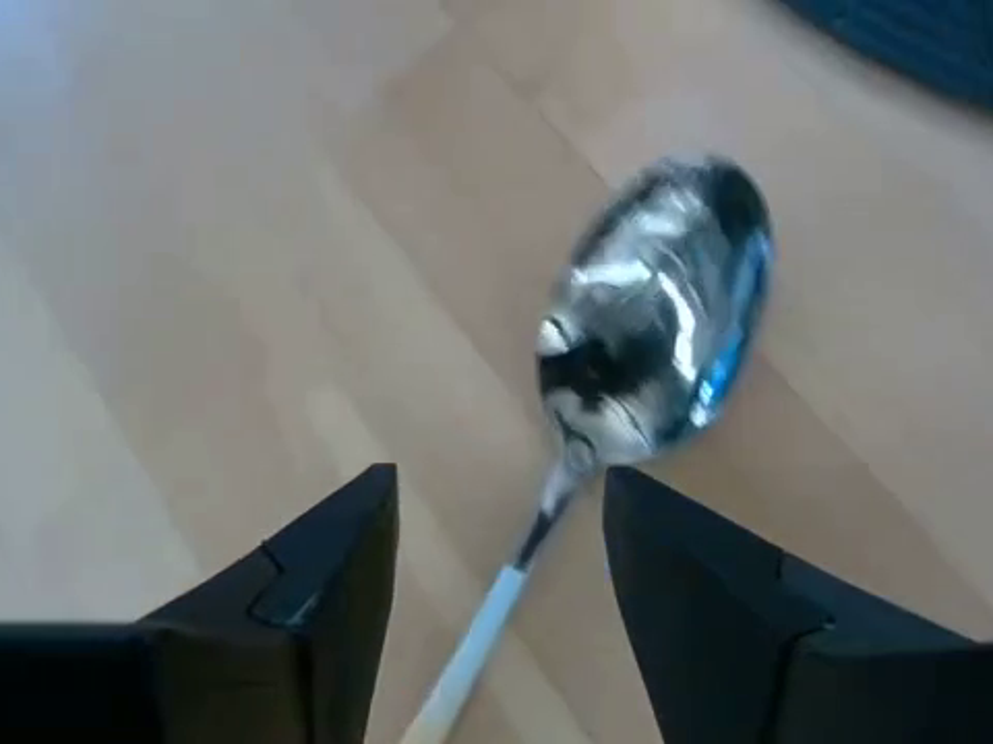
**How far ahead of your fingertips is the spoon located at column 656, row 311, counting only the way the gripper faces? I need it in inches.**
Estimated 0.9 inches.

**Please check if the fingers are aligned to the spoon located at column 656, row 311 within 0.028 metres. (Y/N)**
N.

